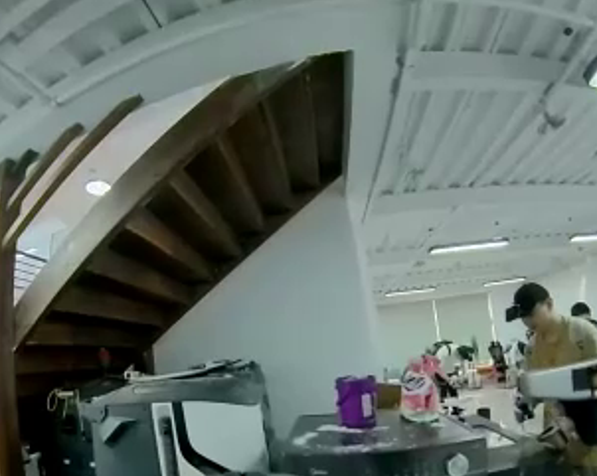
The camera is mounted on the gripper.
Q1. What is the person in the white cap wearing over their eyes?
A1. The cap is black, not white; something dark sticks out in front of the face.

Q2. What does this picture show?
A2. It shows a bright indoor workspace with stairs overhead, a container and a bag on a dark surface, and a person in a cap on the right.

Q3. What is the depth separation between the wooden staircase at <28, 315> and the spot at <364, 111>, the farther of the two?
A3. By about 0.67 m.

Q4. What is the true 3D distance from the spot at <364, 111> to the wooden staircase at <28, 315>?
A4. That's roughly 2.03 m.

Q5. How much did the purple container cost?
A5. The photo can't show its price.

